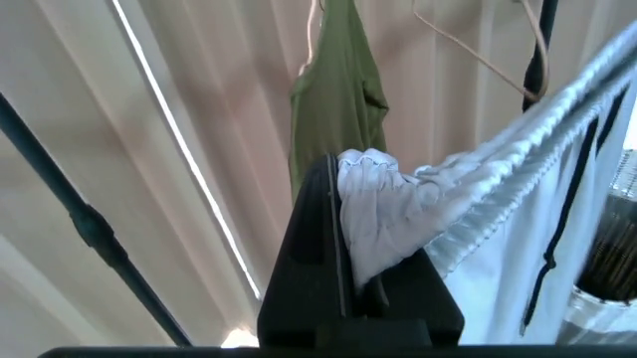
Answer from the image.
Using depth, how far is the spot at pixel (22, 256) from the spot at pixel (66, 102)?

Approx. 344 mm

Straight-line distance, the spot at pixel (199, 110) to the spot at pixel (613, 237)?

Approx. 1113 mm

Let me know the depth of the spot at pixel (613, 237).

Approx. 885 mm

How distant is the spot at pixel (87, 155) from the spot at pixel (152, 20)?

Approx. 273 mm

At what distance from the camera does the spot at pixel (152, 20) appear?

Approx. 505 mm

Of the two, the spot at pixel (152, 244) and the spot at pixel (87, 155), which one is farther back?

The spot at pixel (152, 244)

